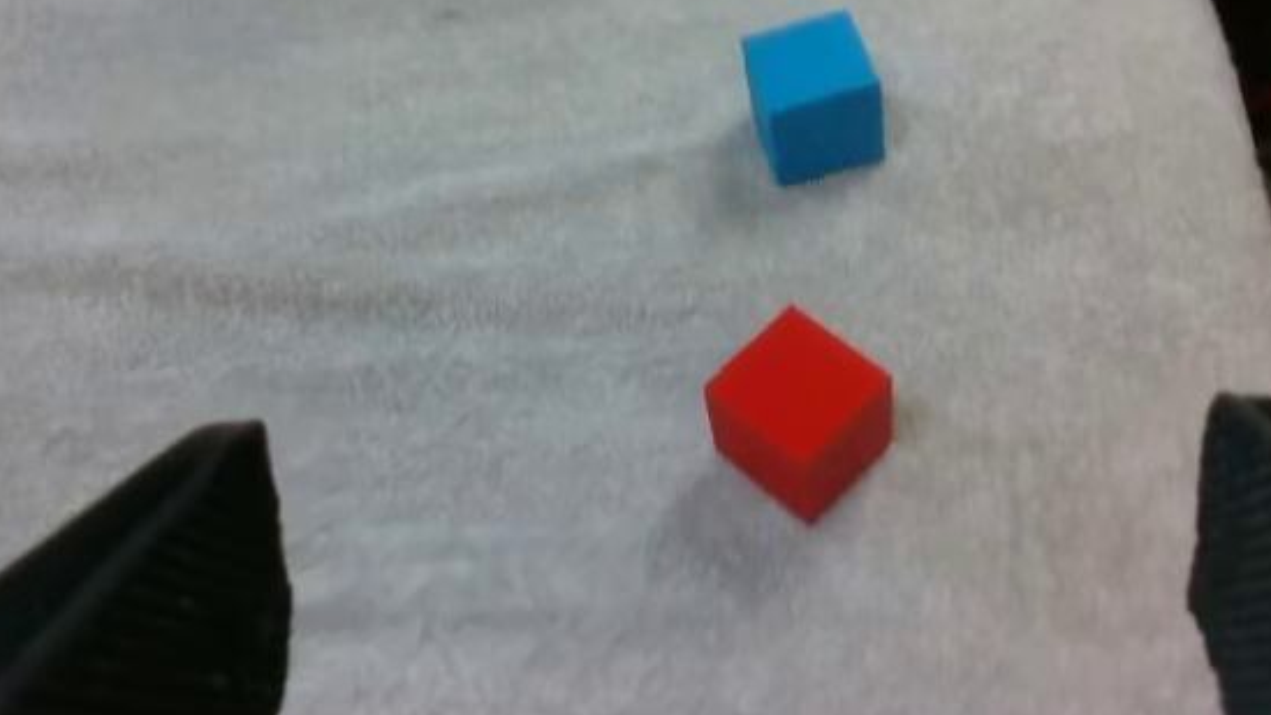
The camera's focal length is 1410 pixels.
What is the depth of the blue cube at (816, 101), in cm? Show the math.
True span ~ 5.3 cm
Edge pixels: (796, 24), (835, 170)
Apparent span = sqrt((835 - 796)**2 + (170 - 24)**2) = 151 px
Depth = focal length * true span / apparent span = 1410 * 5.3 / 151 = 49.5 cm
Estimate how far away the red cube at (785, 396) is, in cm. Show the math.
True span ~ 5.0 cm
Edge pixels: (739, 355), (864, 466)
Apparent span = sqrt((864 - 739)**2 + (466 - 355)**2) = 167 px
Depth = focal length * true span / apparent span = 1410 * 5.0 / 167 = 42.2 cm
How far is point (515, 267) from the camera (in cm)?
49.6
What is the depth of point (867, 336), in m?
0.46
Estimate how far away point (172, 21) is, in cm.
60.3
